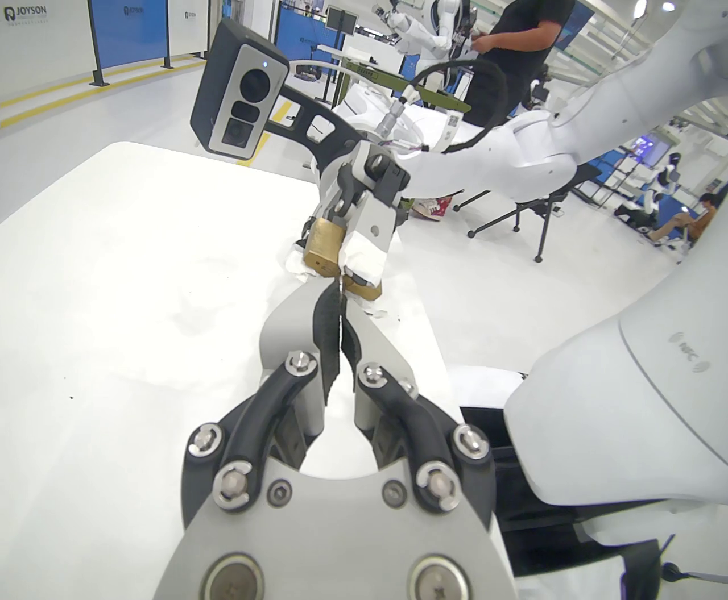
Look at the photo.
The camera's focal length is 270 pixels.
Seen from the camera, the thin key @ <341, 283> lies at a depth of 132 millimetres.
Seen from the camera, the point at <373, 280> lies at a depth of 128 millimetres.
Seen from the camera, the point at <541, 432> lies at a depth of 319 millimetres.
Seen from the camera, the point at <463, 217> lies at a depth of 2504 millimetres.
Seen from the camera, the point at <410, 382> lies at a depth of 89 millimetres.
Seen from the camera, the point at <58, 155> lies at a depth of 1401 millimetres.
